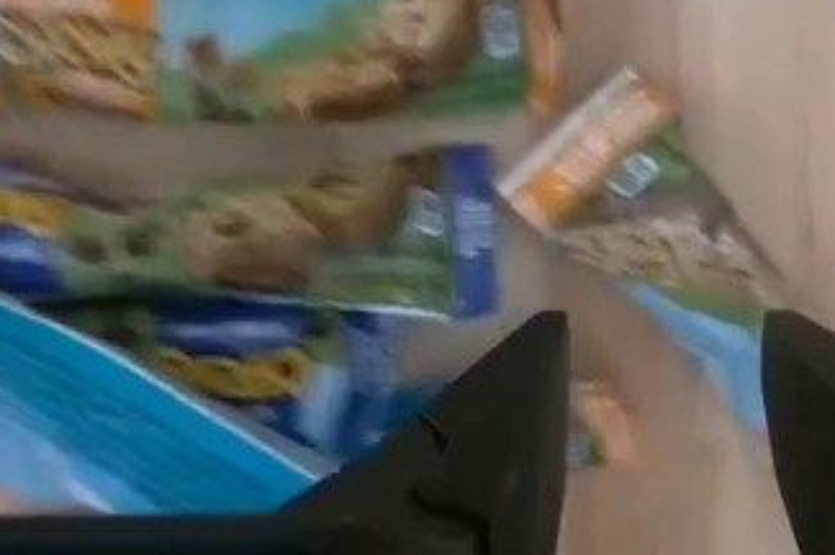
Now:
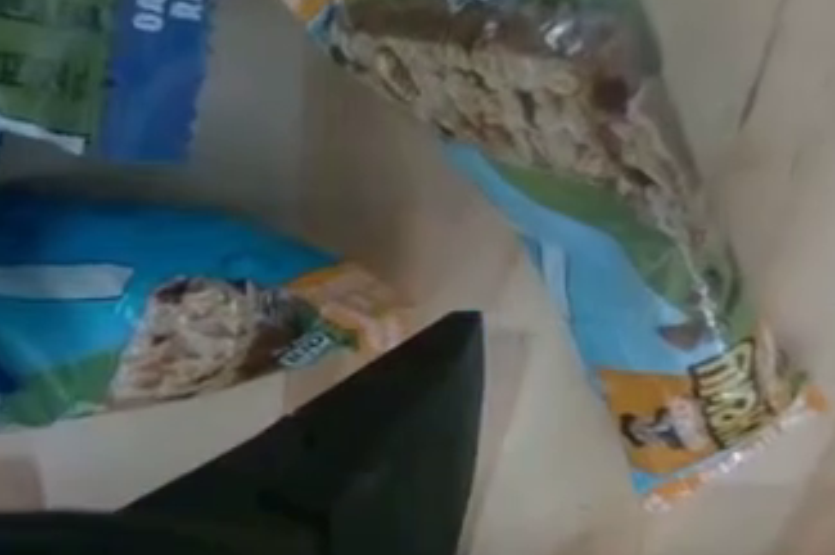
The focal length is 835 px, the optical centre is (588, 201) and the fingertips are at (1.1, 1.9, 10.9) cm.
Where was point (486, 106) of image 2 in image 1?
[645, 252]
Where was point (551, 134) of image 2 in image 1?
[683, 259]
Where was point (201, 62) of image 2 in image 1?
[494, 267]
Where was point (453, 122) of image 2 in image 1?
[629, 266]
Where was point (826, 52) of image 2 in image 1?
out of view
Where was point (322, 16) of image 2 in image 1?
[551, 227]
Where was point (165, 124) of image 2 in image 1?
[482, 300]
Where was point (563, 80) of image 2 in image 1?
[682, 228]
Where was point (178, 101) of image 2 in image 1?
[487, 290]
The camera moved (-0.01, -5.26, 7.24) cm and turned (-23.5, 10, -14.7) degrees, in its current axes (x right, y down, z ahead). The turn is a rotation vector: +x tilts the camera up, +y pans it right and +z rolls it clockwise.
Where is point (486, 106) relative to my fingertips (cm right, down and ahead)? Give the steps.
In image 1: (645, 252)
Lens distortion: small
Without the rotation = (645, 252) rotated by (23.5, -10, 14.7) degrees = (528, -106)
Disparity in y = -106 - 106 = -212 px
Pixels from centre = -106 - 201 = -307 px
Depth = (focal length * move down - pixels from centre * move ahead) / disparity = (835 * (-5.26) - (-307) * 7.24) / (-212) = (-4392.1 - (-2222.68)) / (-212) = -2169.42 / (-212) = 10.2 cm
Right of the camera = (x - centre x) * depth / focal length = (486 - 588) * 10.2 / 835 = -1.2 cm
Down from the camera = (y - centre y) * depth / focal length = (106 - 201) * 10.2 / 835 = -1.2 cm
Offset = (right, down, depth) - fingertips = (-1.2, -1.2, 10.2) - (1.1, 1.9, 10.9) = (-2.3, -3.1, -0.7) cm
Between the fingers? no
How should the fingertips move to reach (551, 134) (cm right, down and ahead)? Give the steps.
In image 1: (683, 259)
Lens distortion: small
Without the rotation = (683, 259) rotated by (23.5, -10, 14.7) degrees = (565, -87)
Disparity in y = -87 - 134 = -221 px
Pixels from centre = -87 - 201 = -288 px
Depth = (focal length * move down - pixels from centre * move ahead) / disparity = (835 * (-5.26) - (-288) * 7.24) / (-221) = (-4392.1 - (-2085.12)) / (-221) = -2306.98 / (-221) = 10.4 cm
Right of the camera = (x - centre x) * depth / focal length = (551 - 588) * 10.4 / 835 = -0.5 cm
Down from the camera = (y - centre y) * depth / focal length = (134 - 201) * 10.4 / 835 = -0.8 cm
Offset = (right, down, depth) - fingertips = (-0.5, -0.8, 10.4) - (1.1, 1.9, 10.9) = (-1.6, -2.7, -0.5) cm
Between the fingers? no
